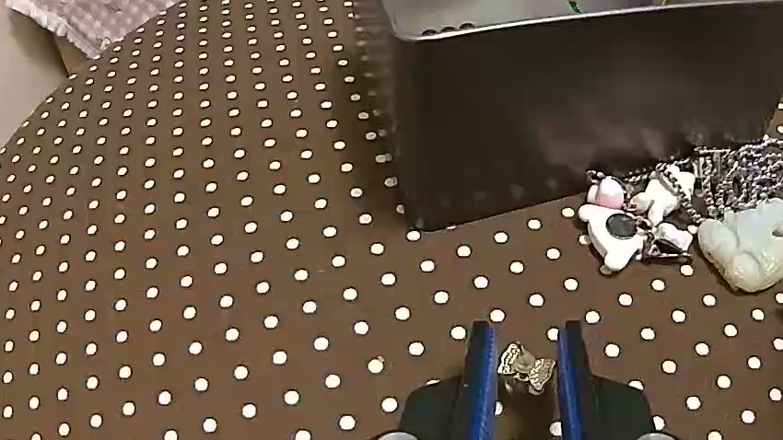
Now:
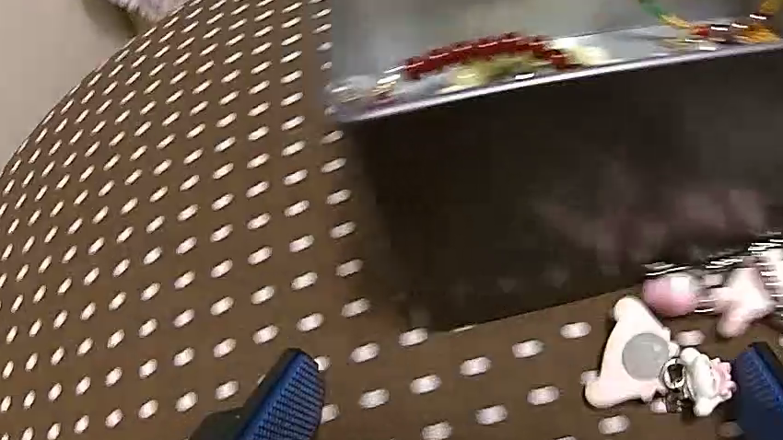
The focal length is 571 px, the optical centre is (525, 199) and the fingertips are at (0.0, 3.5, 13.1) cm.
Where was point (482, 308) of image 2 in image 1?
[461, 214]
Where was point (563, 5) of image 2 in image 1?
[505, 6]
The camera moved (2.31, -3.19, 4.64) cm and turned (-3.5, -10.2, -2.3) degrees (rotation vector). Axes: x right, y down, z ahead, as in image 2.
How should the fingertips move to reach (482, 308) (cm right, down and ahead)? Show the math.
Match in image 1: (461, 214)
Lens distortion: small
With the camera's turn undone = (461, 214) rotated by (3.5, 10.2, 2.3) degrees = (563, 179)
Parallax in y = 179 - 308 = -129 px
Pixels from centre = 179 - 199 = -20 px
Depth = (focal length * move down - pixels from centre * move ahead) / parallax = (571 * (-3.19) - (-20) * 4.64) / (-129) = (-1821.49 - (-92.8)) / (-129) = -1728.69 / (-129) = 13.4 cm
Right of the camera = (x - centre x) * depth / focal length = (482 - 525) * 13.4 / 571 = -1.0 cm
Down from the camera = (y - centre y) * depth / focal length = (308 - 199) * 13.4 / 571 = 2.6 cm
From the fingertips = (right, down, depth) - fingertips = (-1.0, 2.6, 13.4) - (0.0, 3.5, 13.1) = (-1.0, -0.9, 0.3) cm
Between the fingers? maybe
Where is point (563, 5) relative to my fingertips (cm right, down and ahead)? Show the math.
Match in image 1: (505, 6)
Lens distortion: small
With the camera's turn undone = (505, 6) rotated by (3.5, 10.2, 2.3) degrees = (617, -35)
Parallax in x = 617 - 563 = 54 px
Pixels from centre = 617 - 525 = 92 px
Depth = (focal length * move right - pixels from centre * move ahead) / parallax = (571 * 2.31 - 92 * 4.64) / 54 = (1319.01 - 426.88) / 54 = 892.13 / 54 = 16.5 cm
Right of the camera ≈ 1.1 cm
Down from the camera ≈ -5.8 cm
From the fingertips = (right, down, depth) - fingertips = (1.1, -5.8, 16.5) - (0.0, 3.5, 13.1) = (1.1, -9.3, 3.4) cm
Between the fingers? no
